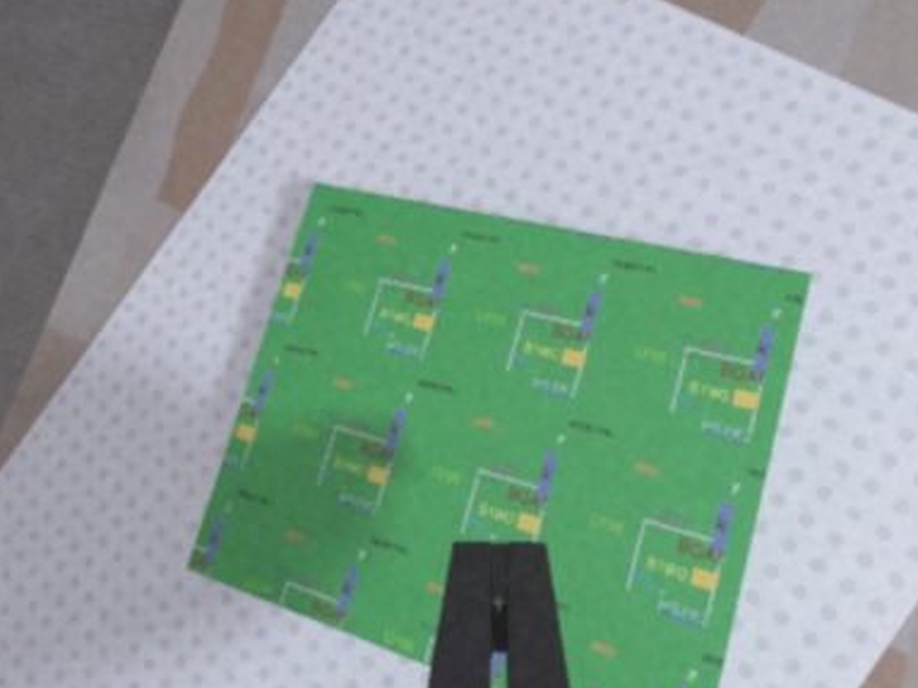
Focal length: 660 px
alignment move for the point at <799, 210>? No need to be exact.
10 cm to the right; 5 cm up

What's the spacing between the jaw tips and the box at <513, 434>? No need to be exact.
Approximately 7 cm

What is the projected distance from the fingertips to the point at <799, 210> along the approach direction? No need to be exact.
Approximately 11 cm

